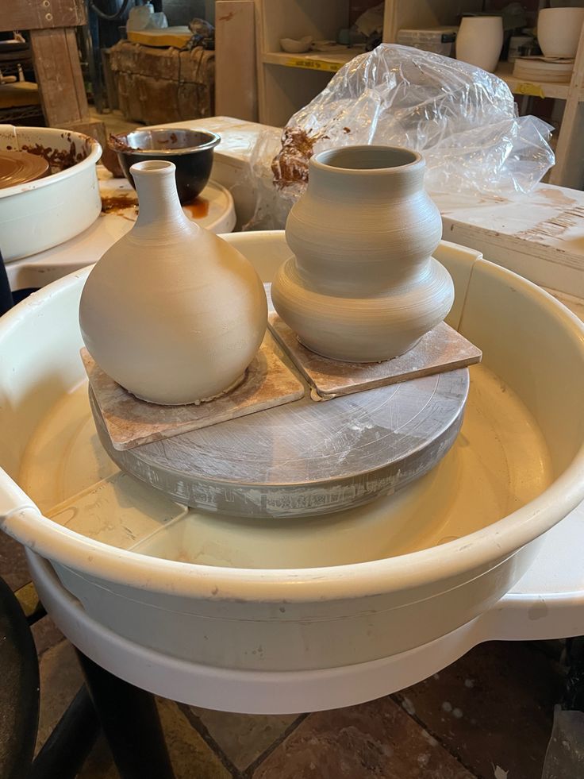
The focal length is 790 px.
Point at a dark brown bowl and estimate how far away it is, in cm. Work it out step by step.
Location: (170, 151)
Edge pixels: (109, 140), (212, 164)
Size in the image = √((212 − 109)² + (164 − 140)²) = 106 px
True size ≈ 15.6 cm
Distance = focal length × true size / size in the image = 790 × 15.6 / 106 = 116.3 cm
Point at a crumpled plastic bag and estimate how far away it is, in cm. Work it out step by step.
Location: (410, 120)
Edge pixels: (258, 141), (548, 125)
Size in the image = √((548 − 258)² + (141 − 125)²) = 290 px
True size ≈ 38.3 cm
Distance = focal length × true size / size in the image = 790 × 38.3 / 290 = 104.3 cm
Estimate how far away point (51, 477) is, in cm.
77.1
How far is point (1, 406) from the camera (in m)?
0.768
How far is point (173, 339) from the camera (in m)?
0.674
